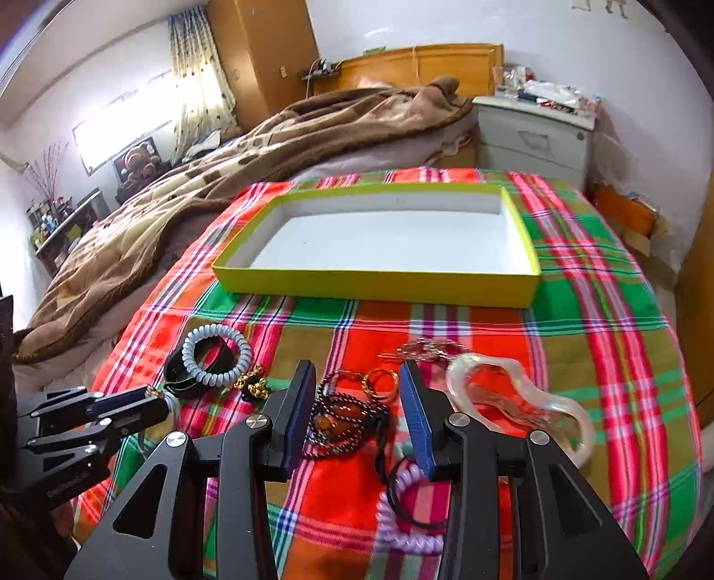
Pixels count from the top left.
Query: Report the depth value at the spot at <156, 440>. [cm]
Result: 14.8cm.
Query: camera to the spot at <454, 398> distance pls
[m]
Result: 0.117m.
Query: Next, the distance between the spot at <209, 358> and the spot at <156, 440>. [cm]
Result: 8.5cm.
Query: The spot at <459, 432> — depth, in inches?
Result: 2.8in.
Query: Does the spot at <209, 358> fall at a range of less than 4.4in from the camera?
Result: No.
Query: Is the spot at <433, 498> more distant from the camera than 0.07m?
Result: Yes.
